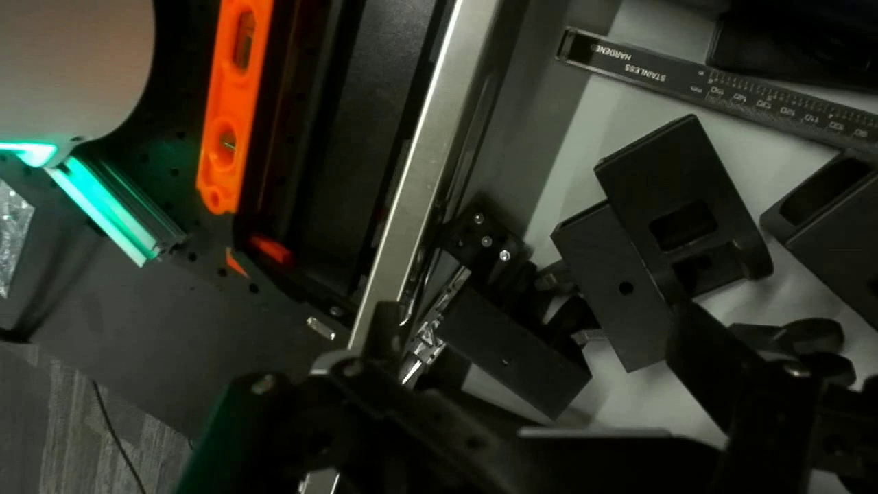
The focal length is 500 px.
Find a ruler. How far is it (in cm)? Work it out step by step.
Position in the image: (727, 86)
Endpoints: (715, 110), (726, 72)
Span in the image = sqrt((726 - 715)^2 + (110 - 72)^2) = 40 px
Actual span: about 1.7 cm
Distance from the camera = focal length * actual span / span in the image = 500 * 1.7 / 40 = 21.2 cm
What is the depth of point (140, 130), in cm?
32.2
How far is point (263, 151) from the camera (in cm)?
28.0
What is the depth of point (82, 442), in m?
1.958
